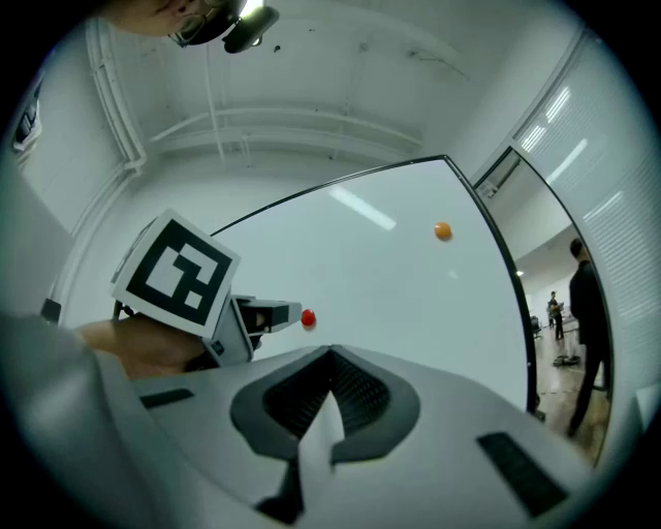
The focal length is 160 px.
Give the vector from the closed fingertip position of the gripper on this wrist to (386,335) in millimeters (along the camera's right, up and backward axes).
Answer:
(89, -54, -109)

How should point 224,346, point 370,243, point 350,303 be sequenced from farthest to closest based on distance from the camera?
point 370,243 > point 350,303 > point 224,346

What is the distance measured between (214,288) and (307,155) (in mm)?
2340

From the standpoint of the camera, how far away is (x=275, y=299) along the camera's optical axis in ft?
1.047

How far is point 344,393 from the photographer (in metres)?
0.082

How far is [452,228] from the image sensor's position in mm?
240

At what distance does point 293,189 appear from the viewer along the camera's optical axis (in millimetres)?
1521

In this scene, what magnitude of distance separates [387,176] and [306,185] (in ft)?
4.769

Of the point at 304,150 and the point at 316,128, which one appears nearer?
the point at 316,128

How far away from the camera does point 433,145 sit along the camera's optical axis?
1.467m

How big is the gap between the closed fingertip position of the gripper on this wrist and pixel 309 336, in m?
0.172

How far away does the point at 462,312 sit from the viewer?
18.5 centimetres

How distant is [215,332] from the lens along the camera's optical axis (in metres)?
0.078

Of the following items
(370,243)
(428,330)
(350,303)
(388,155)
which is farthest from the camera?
(388,155)

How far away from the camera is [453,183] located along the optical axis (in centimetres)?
27.5

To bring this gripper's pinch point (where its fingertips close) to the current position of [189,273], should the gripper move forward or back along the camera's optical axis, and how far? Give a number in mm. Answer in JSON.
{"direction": "back", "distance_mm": 34}

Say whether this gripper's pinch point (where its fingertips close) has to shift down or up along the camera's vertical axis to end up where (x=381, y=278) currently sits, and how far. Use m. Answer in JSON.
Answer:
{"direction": "up", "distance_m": 0.029}

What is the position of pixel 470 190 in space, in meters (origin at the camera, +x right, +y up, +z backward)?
(0.298, 0.158, -0.252)

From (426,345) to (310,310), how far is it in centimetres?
19.8

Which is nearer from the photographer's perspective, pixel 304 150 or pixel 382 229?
pixel 382 229

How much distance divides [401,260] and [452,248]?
94 millimetres

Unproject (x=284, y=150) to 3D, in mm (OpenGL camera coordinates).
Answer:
(-640, 1539, -1794)

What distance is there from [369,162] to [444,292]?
240.7 centimetres

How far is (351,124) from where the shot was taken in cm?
155.1

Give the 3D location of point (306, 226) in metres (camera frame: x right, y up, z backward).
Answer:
(-0.063, 0.092, -0.377)

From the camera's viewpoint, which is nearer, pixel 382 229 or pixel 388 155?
pixel 382 229

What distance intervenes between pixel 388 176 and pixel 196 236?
1.342 ft
